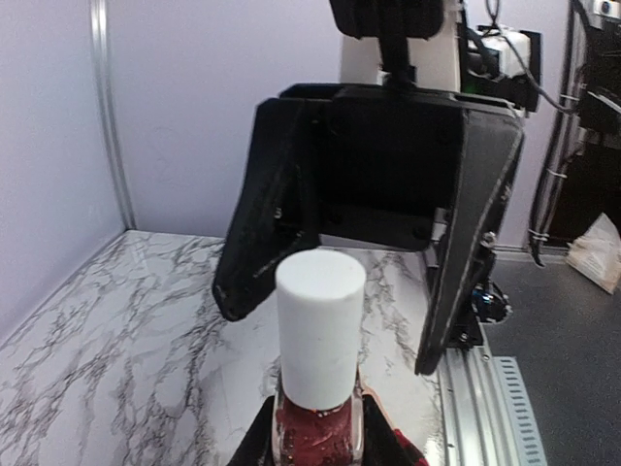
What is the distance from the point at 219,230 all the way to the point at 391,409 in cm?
58.0

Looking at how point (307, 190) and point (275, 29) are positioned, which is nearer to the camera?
point (307, 190)

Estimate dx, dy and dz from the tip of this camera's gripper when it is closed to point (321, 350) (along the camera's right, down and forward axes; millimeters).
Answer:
(0, -34, -39)

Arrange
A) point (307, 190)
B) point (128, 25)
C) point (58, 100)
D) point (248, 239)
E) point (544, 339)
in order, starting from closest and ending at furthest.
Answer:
point (248, 239) < point (307, 190) < point (544, 339) < point (58, 100) < point (128, 25)

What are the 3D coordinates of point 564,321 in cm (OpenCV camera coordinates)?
(43.9, 14.6, 45.5)

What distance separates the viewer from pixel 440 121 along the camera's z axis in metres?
0.105

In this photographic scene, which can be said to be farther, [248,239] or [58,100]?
[58,100]

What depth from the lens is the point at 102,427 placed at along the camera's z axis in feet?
0.984

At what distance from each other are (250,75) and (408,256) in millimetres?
483

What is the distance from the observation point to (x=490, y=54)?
0.690 feet

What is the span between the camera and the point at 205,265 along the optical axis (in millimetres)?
616

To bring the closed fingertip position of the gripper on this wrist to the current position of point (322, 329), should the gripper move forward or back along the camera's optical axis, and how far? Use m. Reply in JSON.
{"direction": "back", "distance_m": 0.041}

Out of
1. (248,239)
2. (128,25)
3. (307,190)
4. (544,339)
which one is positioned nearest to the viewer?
(248,239)

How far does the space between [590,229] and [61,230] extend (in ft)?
3.840

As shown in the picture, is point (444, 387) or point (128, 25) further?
point (128, 25)

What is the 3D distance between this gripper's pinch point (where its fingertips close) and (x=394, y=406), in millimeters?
312

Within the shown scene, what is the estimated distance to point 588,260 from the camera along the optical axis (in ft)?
1.798

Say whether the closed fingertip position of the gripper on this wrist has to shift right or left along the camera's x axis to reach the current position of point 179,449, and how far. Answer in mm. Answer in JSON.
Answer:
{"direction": "left", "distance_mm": 154}

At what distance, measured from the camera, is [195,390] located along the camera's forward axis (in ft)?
1.212

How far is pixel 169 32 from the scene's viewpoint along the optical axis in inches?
22.06

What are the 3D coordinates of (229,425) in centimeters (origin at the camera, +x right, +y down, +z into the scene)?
(-10.1, 21.6, 32.9)

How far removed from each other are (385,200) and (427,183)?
0.066 feet

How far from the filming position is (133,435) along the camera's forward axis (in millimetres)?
300

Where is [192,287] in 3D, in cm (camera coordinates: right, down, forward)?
(-22.2, 8.7, 55.5)

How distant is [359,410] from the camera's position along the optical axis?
7.2 centimetres

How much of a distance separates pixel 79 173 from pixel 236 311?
29.34 inches

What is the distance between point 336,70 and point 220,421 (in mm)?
600
